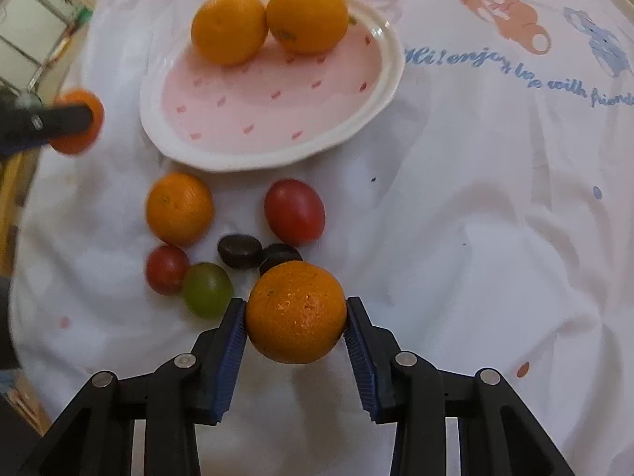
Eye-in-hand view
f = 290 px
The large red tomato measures three centimetres across.
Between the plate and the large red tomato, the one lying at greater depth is the plate.
